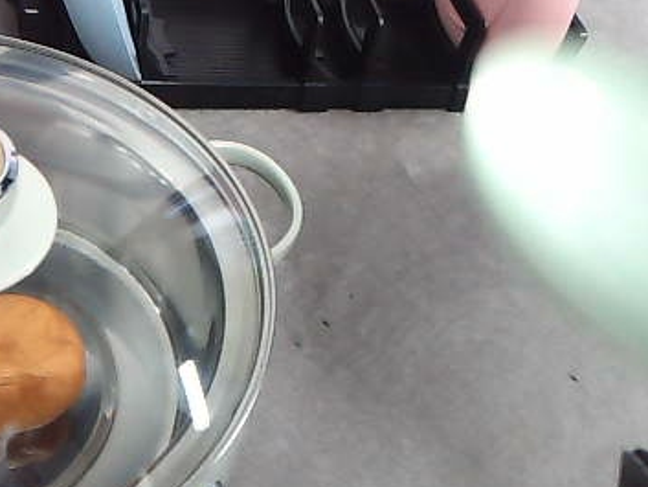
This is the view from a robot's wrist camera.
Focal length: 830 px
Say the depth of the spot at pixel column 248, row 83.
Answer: around 59.6cm
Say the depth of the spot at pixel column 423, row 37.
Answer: around 70.1cm
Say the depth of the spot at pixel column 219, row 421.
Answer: around 29.8cm
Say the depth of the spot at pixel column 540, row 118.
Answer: around 42.2cm
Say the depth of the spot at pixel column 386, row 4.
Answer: around 71.7cm
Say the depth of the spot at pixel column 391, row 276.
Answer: around 54.9cm
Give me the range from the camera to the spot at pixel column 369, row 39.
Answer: around 61.8cm
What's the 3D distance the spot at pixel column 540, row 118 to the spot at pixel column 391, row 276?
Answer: around 16.6cm
